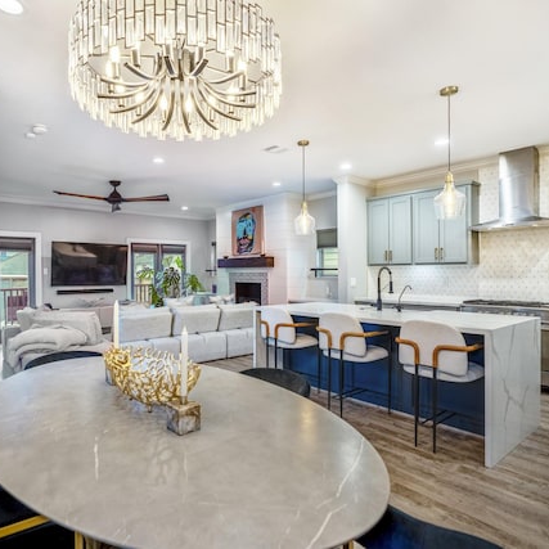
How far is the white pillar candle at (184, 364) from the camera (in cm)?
131.1
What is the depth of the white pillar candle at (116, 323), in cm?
194.1
